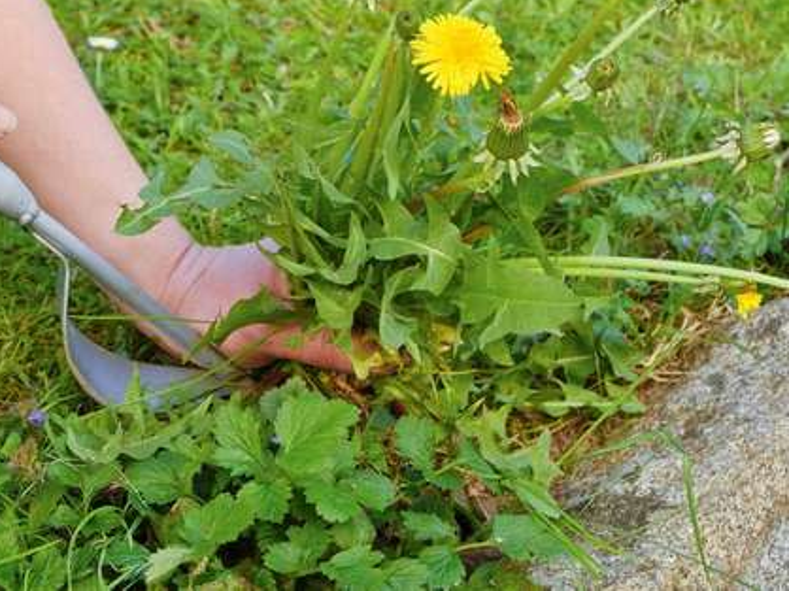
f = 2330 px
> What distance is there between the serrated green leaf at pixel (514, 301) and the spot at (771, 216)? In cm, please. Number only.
19.7
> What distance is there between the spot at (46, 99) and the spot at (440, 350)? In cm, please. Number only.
20.3
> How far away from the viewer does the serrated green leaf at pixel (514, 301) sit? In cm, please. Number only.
93.8
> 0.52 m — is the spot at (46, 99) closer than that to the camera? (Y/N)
N
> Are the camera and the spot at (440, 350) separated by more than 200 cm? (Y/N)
N
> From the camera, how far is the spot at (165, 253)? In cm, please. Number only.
102.0
